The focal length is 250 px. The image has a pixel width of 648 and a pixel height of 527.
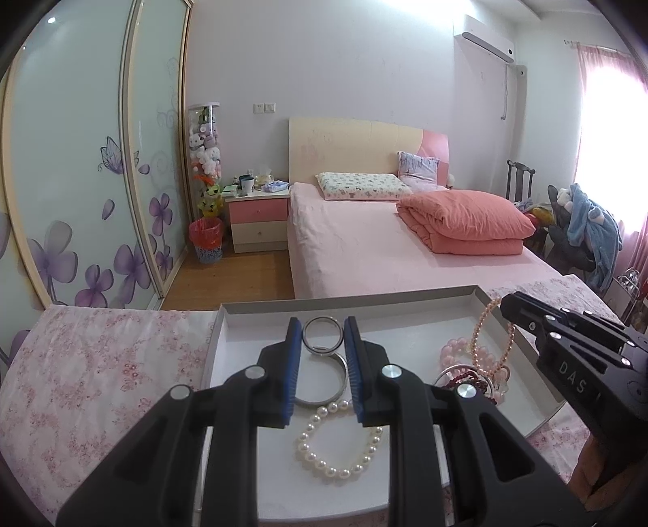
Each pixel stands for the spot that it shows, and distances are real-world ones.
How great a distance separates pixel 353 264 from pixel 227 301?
84.0 centimetres

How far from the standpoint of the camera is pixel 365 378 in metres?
0.078

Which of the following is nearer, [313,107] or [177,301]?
[177,301]

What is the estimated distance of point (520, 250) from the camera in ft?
3.595

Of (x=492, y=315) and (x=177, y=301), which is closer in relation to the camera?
(x=492, y=315)

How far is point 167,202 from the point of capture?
146.1 centimetres

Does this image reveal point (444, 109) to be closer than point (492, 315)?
No

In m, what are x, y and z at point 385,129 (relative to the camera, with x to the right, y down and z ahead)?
(0.532, -1.146, 1.848)

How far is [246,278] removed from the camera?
5.281 ft

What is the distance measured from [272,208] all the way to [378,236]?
873 mm

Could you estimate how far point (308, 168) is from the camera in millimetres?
1904

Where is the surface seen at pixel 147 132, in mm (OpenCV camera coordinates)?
(-1050, -792, 1059)

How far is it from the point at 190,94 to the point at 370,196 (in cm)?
168.1

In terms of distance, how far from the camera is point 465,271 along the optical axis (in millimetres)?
978

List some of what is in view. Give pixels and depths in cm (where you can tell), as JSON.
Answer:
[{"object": "silver ring bangle", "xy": [322, 335]}, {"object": "larger silver bangle", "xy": [342, 377]}, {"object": "white pearl bracelet", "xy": [324, 458]}, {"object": "shallow white box", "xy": [352, 302], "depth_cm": 27.3}]

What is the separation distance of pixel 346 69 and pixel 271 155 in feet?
3.234

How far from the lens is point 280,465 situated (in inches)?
5.49

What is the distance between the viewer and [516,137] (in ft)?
6.630
